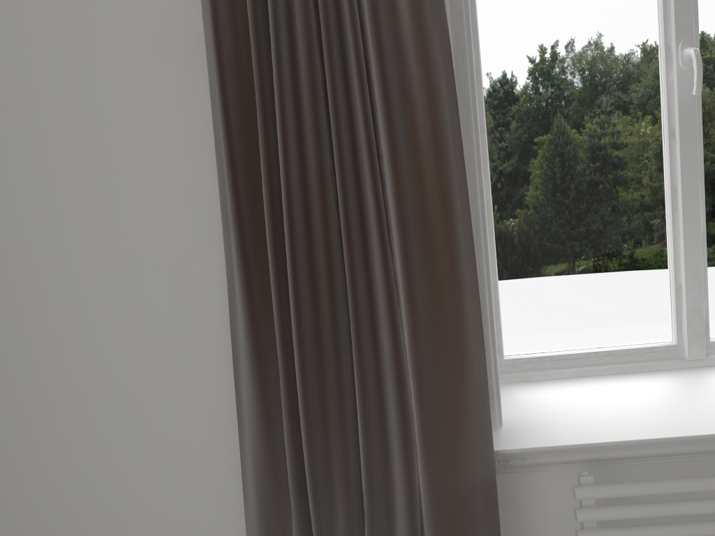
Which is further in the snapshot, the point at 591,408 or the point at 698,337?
the point at 698,337

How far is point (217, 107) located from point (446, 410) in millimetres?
747

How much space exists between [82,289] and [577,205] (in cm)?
123

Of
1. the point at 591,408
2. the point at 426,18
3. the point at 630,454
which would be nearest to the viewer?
the point at 426,18

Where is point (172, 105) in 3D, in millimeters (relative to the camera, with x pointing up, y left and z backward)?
(340, 386, -1296)

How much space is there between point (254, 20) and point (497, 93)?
0.72 m

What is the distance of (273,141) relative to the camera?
3.86ft

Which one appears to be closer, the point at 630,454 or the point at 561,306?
the point at 630,454

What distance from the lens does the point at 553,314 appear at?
1665mm

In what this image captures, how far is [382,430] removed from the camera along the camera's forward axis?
123 centimetres

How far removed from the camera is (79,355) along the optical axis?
4.53 ft

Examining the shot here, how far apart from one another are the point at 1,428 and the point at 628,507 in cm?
137

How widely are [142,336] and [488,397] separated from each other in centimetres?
75

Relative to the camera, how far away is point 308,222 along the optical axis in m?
1.19

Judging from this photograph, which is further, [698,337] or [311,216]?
[698,337]

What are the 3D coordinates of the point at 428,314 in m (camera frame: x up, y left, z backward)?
(-0.09, -0.14, -1.18)

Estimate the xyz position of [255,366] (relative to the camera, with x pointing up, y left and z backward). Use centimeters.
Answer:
(-20, 20, -123)

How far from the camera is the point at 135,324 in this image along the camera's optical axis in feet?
4.47

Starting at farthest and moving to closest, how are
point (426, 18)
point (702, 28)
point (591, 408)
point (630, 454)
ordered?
point (702, 28)
point (591, 408)
point (630, 454)
point (426, 18)

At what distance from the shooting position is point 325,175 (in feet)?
3.83

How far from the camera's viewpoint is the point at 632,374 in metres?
1.62

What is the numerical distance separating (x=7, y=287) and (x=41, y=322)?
0.35 feet

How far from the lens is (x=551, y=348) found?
66.0 inches
